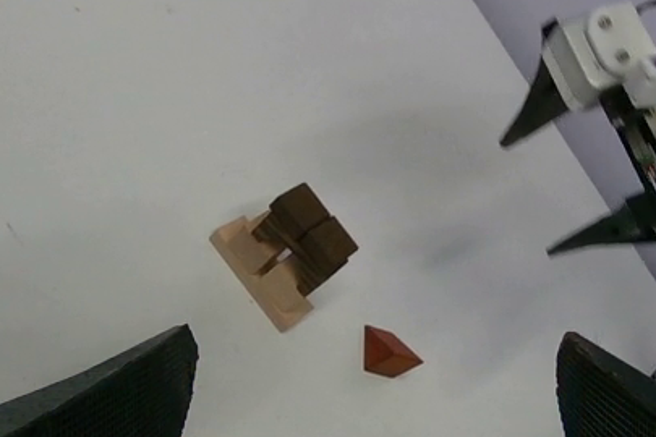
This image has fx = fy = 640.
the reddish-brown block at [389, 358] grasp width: 0.046 meters
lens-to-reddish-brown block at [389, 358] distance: 0.502 meters
